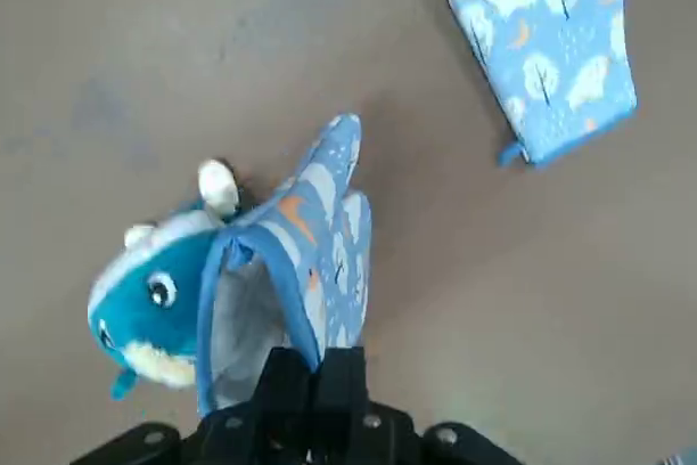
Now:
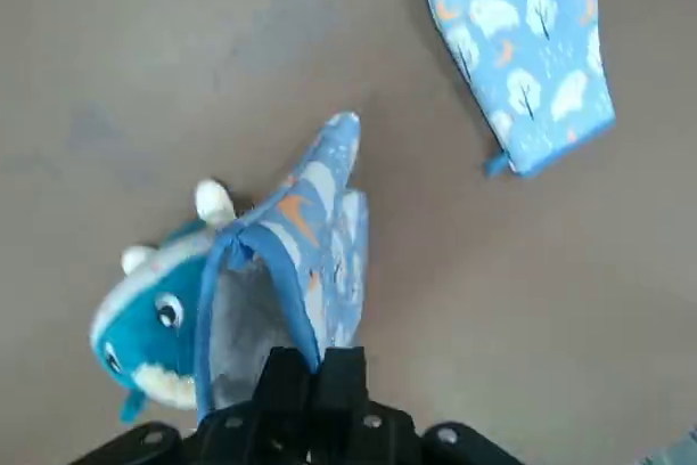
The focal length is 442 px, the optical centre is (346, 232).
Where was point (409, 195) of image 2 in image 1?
[417, 182]
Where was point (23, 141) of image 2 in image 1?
[28, 116]
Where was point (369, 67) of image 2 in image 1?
[379, 48]
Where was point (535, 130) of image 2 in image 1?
[551, 117]
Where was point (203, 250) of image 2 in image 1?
[201, 231]
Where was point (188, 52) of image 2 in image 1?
[193, 29]
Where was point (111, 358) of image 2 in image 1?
[103, 334]
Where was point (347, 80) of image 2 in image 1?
[356, 60]
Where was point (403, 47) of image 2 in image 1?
[415, 27]
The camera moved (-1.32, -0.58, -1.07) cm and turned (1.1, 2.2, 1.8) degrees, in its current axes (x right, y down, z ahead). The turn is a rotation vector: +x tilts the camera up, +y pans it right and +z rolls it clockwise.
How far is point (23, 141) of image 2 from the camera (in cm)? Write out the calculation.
In image 1: (28, 116)
Lens distortion: small
Without the rotation = (28, 116) rotated by (-1.1, -2.2, -1.8) degrees = (0, 132)
Disparity in x = 0 - 23 = -23 px
Pixels from centre = 0 - 346 = -346 px
Depth = (focal length * move right - pixels from centre * move ahead) / disparity = (442 * (-1.32) - (-346) * (-1.07)) / (-23) = (-583.44 - 370.22) / (-23) = -953.66 / (-23) = 41.5 cm
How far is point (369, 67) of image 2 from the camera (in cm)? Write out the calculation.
In image 1: (379, 48)
Lens distortion: small
Without the rotation = (379, 48) rotated by (-1.1, -2.2, -1.8) degrees = (356, 58)
Disparity in x = 356 - 369 = -13 px
Pixels from centre = 356 - 346 = 10 px
Depth = (focal length * move right - pixels from centre * move ahead) / disparity = (442 * (-1.32) - 10 * (-1.07)) / (-13) = (-583.44 - (-10.7)) / (-13) = -572.74 / (-13) = 44.1 cm
